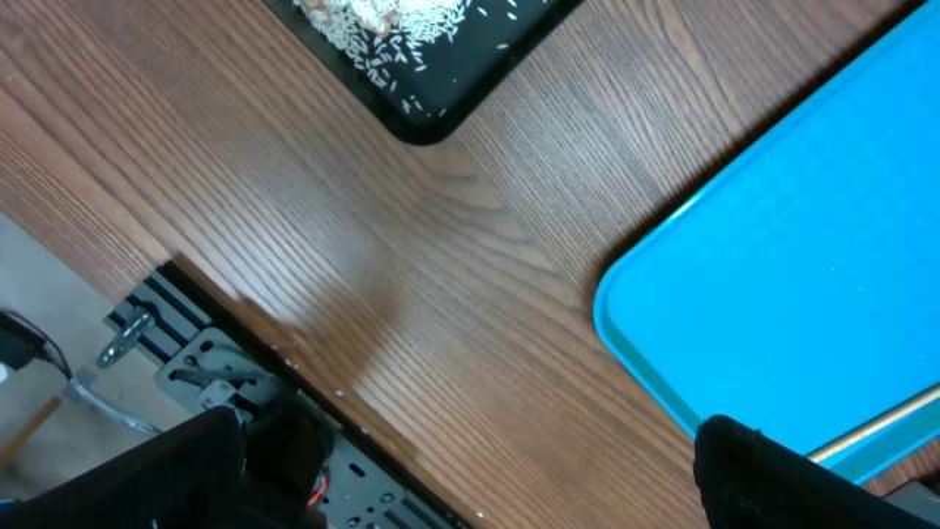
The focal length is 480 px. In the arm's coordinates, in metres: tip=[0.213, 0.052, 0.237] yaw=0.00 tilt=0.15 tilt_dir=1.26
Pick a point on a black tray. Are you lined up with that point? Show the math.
Black tray: at (467, 65)
Spot straight below the gripper: (456, 201)
Error right in the image: about 0.008 m
Error up in the image: about 0.088 m
Image right, in the arm's axes = (cos(yaw), sin(yaw)) = (cos(0.00), sin(0.00)) = (1.000, 0.000)
Image up, in the arm's axes = (-sin(yaw), cos(yaw)) = (0.000, 1.000)
Move = error right * image right + error up * image up = 0.008 * (1.000, 0.000) + 0.088 * (0.000, 1.000) = (0.008, 0.088) m
Target = tip + move = (0.213, 0.052) + (0.008, 0.088) = (0.221, 0.140) m
Distance to move = sqrt(0.008^2 + 0.088^2) = 0.088 m
Lined up (within 0.02 m)? 0.088 >= 0.02, so no
